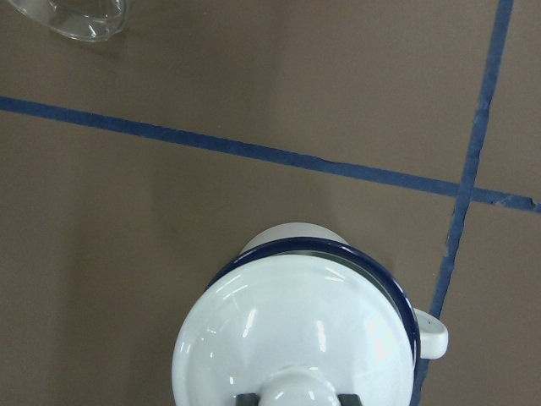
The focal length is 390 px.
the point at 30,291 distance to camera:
0.291 m
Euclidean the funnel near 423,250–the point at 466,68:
no funnel in this image
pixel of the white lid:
288,329
